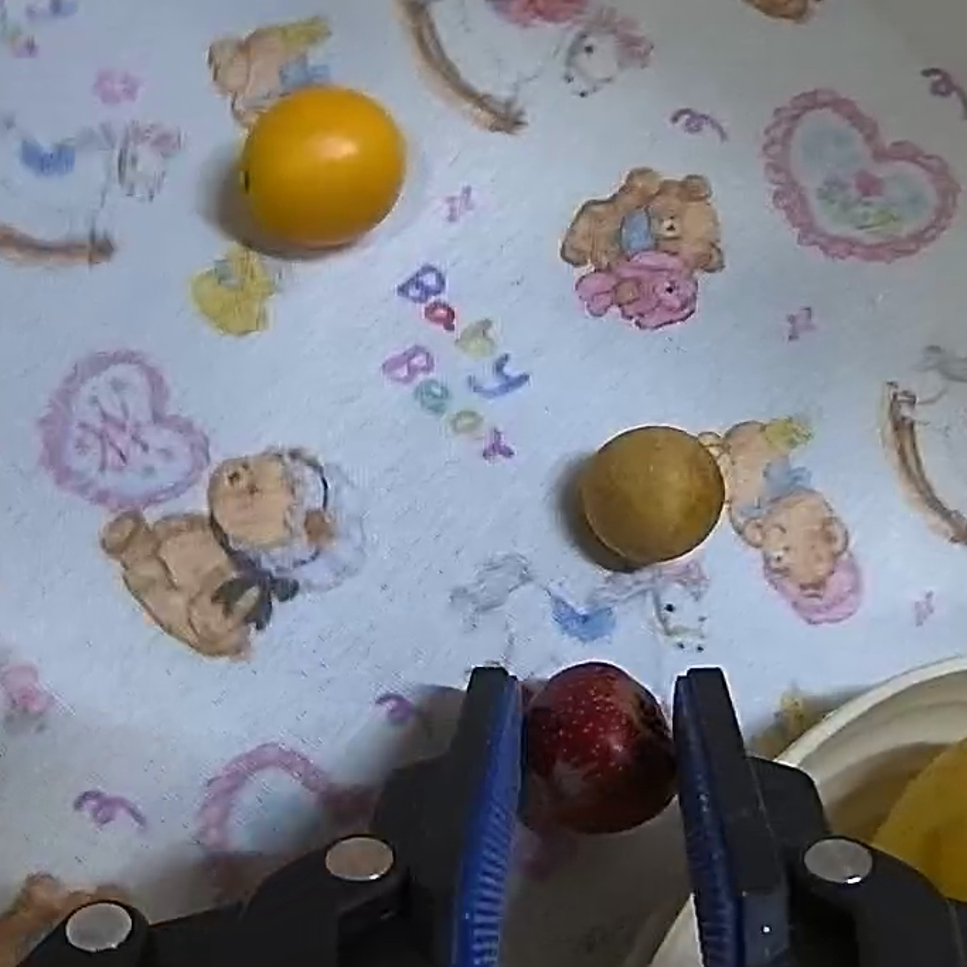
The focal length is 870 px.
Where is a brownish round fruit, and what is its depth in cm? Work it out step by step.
Pixel: (649, 493)
Edge pixels: (588, 526), (715, 463)
Span in the image = √((715 - 588)² + (526 - 463)²) = 142 px
Real span ≈ 2.4 cm
Depth = focal length · real span / span in the image = 870 · 2.4 / 142 = 14.7 cm
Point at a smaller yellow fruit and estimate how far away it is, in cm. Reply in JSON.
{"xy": [320, 167], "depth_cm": 13.5}
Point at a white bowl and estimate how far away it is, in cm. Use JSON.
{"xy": [879, 697], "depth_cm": 13.6}
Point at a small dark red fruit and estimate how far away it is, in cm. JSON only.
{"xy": [596, 746], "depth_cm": 11.5}
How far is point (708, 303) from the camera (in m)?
0.172
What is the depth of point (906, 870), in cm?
7.5
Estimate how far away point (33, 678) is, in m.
0.104
